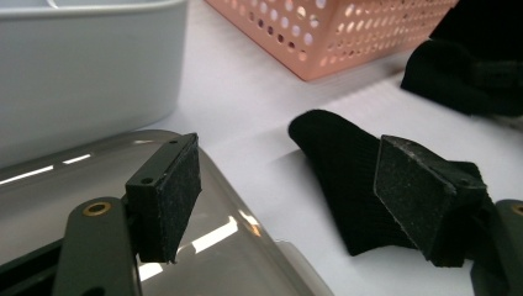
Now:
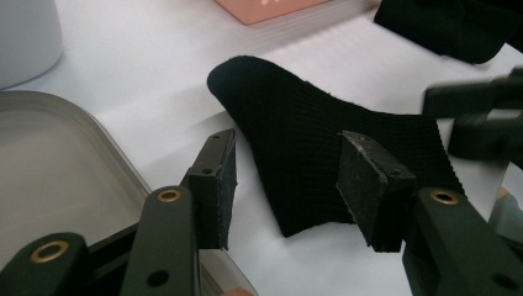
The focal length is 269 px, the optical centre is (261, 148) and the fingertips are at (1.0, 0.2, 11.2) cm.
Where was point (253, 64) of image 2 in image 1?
[325, 116]
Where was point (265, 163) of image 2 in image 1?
[335, 194]
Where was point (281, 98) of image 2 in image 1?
[347, 142]
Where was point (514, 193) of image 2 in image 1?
out of view
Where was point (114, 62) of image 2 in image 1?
[210, 109]
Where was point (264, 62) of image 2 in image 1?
[333, 114]
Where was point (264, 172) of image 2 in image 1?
[333, 201]
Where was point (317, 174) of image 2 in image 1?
[378, 205]
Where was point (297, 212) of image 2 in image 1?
[364, 235]
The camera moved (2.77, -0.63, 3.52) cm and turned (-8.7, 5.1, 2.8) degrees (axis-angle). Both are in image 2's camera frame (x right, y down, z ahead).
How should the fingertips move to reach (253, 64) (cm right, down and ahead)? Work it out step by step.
Match in image 1: (325, 116)
Lens distortion: small
Corrected for the turn = (325, 116) rotated by (8.7, -5.1, -2.8) degrees = (299, 72)
Parallax in x = 299 - 253 = 46 px
Pixels from centre = 299 - 261 = 38 px
Depth = (focal length * move right - pixels from centre * move ahead) / parallax = (269 * 2.77 - 38 * 3.52) / 46 = (745.13 - 133.76) / 46 = 611.37 / 46 = 13.3 cm
Right of the camera = (x - centre x) * depth / focal length = (253 - 261) * 13.3 / 269 = -0.4 cm
Down from the camera = (y - centre y) * depth / focal length = (64 - 148) * 13.3 / 269 = -4.2 cm
From the fingertips = (right, down, depth) - fingertips = (-0.4, -4.2, 13.3) - (1.0, 0.2, 11.2) = (-1.4, -4.4, 2.1) cm
Between the fingers? no
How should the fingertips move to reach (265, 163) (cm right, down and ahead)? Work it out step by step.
Match in image 1: (335, 194)
Lens distortion: small
Corrected for the turn = (335, 194) rotated by (8.7, -5.1, -2.8) degrees = (310, 149)
Parallax in x = 310 - 265 = 45 px
Pixels from centre = 310 - 261 = 49 px
Depth = (focal length * move right - pixels from centre * move ahead) / parallax = (269 * 2.77 - 49 * 3.52) / 45 = (745.13 - 172.48) / 45 = 572.65 / 45 = 12.7 cm
Right of the camera = (x - centre x) * depth / focal length = (265 - 261) * 12.7 / 269 = 0.2 cm
Down from the camera = (y - centre y) * depth / focal length = (163 - 148) * 12.7 / 269 = 0.7 cm
From the fingertips = (right, down, depth) - fingertips = (0.2, 0.7, 12.7) - (1.0, 0.2, 11.2) = (-0.8, 0.5, 1.5) cm
Between the fingers? maybe
